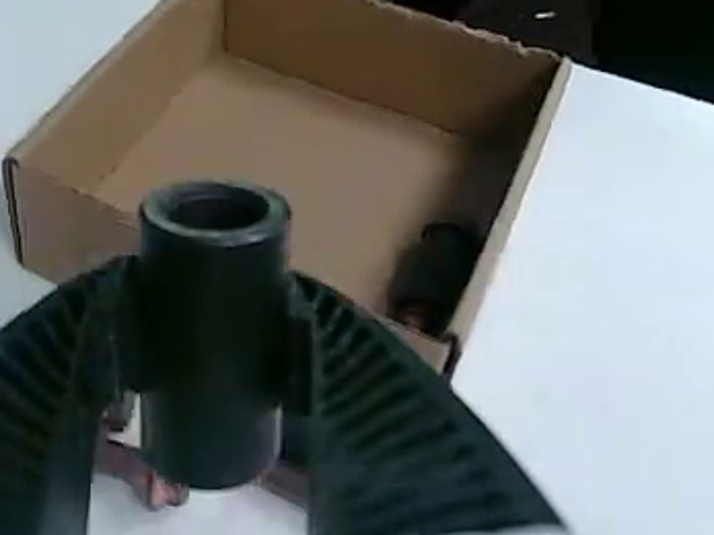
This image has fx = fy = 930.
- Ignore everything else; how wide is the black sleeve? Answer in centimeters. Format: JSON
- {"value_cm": 2.6}
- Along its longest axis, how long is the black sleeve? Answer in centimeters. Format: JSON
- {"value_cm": 4.5}
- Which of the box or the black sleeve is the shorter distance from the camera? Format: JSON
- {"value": "black sleeve"}
